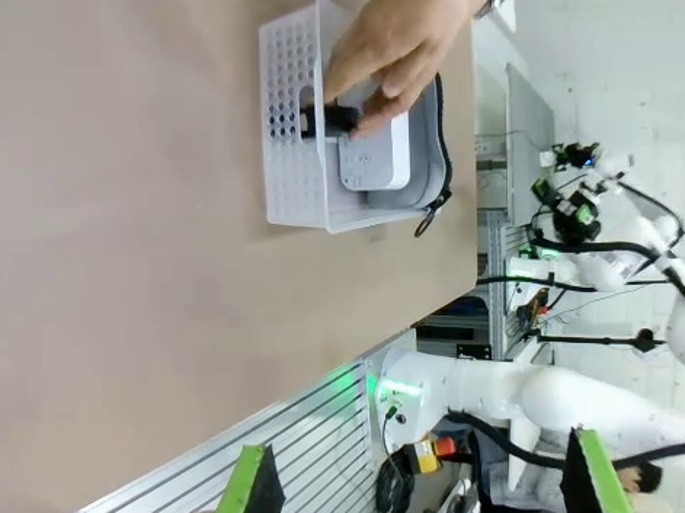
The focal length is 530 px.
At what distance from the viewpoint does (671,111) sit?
2841 mm

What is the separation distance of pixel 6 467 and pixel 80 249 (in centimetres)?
15.3

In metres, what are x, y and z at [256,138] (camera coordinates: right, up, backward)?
(-0.081, 0.111, -0.486)

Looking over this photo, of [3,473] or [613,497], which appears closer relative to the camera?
[613,497]

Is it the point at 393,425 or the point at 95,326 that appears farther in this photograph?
the point at 393,425

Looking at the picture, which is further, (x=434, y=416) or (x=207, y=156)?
(x=434, y=416)

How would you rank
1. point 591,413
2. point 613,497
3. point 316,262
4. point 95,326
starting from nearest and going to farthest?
1. point 613,497
2. point 95,326
3. point 316,262
4. point 591,413

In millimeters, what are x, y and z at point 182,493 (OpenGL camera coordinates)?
(-197, -281, -571)

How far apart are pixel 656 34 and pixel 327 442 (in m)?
3.338

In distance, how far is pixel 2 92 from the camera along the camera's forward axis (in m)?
0.270

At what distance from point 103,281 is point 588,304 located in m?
3.307

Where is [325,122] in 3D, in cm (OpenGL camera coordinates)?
(-1.8, 12.8, -49.4)

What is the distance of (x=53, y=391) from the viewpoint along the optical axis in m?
0.306

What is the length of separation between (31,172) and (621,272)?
1.015 meters

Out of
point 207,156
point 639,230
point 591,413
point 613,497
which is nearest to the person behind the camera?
point 613,497

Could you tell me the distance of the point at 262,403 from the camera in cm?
49.9

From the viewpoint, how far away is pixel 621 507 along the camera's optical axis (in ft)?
0.301

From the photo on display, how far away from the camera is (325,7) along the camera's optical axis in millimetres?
449

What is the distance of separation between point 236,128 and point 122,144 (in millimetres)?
128

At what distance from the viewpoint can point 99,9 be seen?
325mm

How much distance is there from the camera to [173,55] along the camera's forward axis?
0.392m

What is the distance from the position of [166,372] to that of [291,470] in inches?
17.55

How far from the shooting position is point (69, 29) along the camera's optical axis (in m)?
0.306
